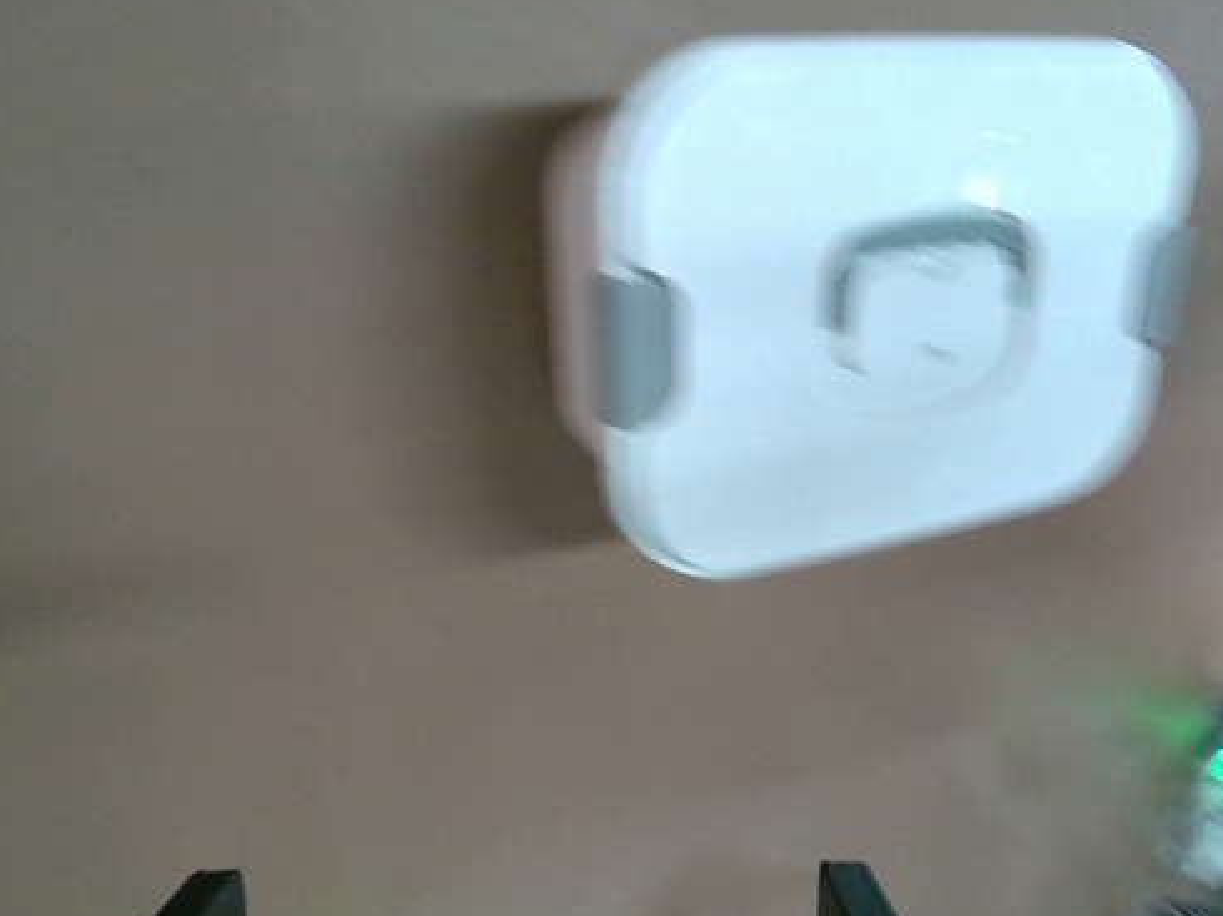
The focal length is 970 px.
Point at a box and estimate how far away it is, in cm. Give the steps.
Location: (894, 283)
Endpoints: (872, 38), (872, 547)
Size in the image = 547 - 38 = 509 px
Real size ≈ 24.0 cm
Distance = focal length · real size / size in the image = 970 · 24.0 / 509 = 45.7 cm
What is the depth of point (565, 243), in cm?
48.6
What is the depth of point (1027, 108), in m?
0.45
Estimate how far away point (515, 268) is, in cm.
53.4
